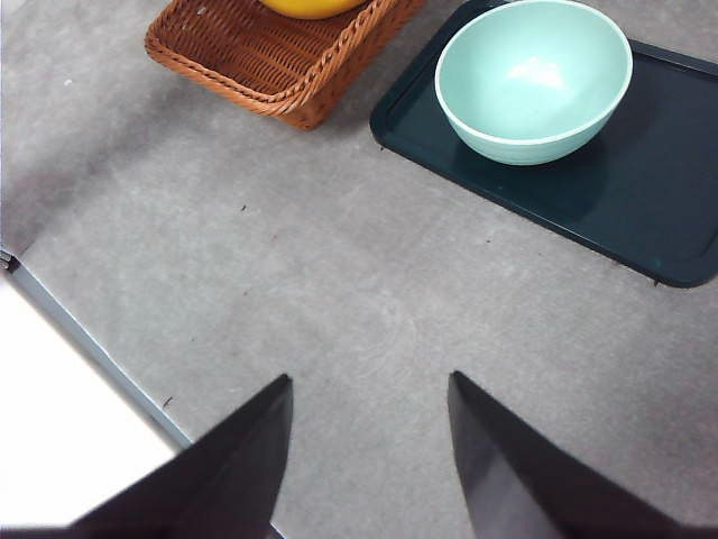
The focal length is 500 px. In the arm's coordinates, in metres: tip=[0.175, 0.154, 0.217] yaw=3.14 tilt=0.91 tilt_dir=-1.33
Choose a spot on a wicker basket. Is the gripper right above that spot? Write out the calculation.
Wicker basket: at (285, 67)
Going straight down, the gripper lands at: (468, 482)
Gap right in the picture ≈ -0.129 m
Gap up in the picture ≈ 0.344 m
Picture right, in the arm's axes = (cos(yaw), sin(yaw)) = (cos(3.14), sin(3.14)) = (-1.000, 0.002)
Picture up, in the arm's axes = (-sin(yaw), cos(yaw)) = (-0.002, -1.000)
Move = gap right * picture right + gap up * picture up = -0.129 * (-1.000, 0.002) + 0.344 * (-0.002, -1.000) = (0.128, -0.344) m
New position = tip + move = (0.175, 0.154) + (0.128, -0.344) = (0.303, -0.190) m
Distance to move = sqrt(0.128^2 + (-0.344)^2) = 0.367 m
Lined up (within 0.02 m)? 0.367 >= 0.02, so no
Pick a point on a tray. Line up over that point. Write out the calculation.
Tray: at (634, 195)
Going straight down, the gripper lands at: (468, 482)
Gap right in the picture ≈ 0.123 m
Gap up in the picture ≈ 0.168 m
Picture right, in the arm's axes = (cos(yaw), sin(yaw)) = (cos(3.14), sin(3.14)) = (-1.000, 0.002)
Picture up, in the arm's axes = (-sin(yaw), cos(yaw)) = (-0.002, -1.000)
Move = gap right * picture right + gap up * picture up = 0.123 * (-1.000, 0.002) + 0.168 * (-0.002, -1.000) = (-0.123, -0.168) m
New position = tip + move = (0.175, 0.154) + (-0.123, -0.168) = (0.052, -0.014) m
Distance to move = sqrt((-0.123)^2 + (-0.168)^2) = 0.208 m
Lined up before moving (within 0.02 m)? 0.208 >= 0.02, so no
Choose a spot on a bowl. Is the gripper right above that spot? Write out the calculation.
Bowl: at (532, 79)
Going straight down, the gripper lands at: (468, 482)
Gap right in the picture ≈ 0.074 m
Gap up in the picture ≈ 0.274 m
Picture right, in the arm's axes = (cos(yaw), sin(yaw)) = (cos(3.14), sin(3.14)) = (-1.000, 0.002)
Picture up, in the arm's axes = (-sin(yaw), cos(yaw)) = (-0.002, -1.000)
Move = gap right * picture right + gap up * picture up = 0.074 * (-1.000, 0.002) + 0.274 * (-0.002, -1.000) = (-0.075, -0.274) m
New position = tip + move = (0.175, 0.154) + (-0.075, -0.274) = (0.100, -0.120) m
Distance to move = sqrt((-0.075)^2 + (-0.274)^2) = 0.284 m
Lined up (within 0.02 m)? 0.284 >= 0.02, so no
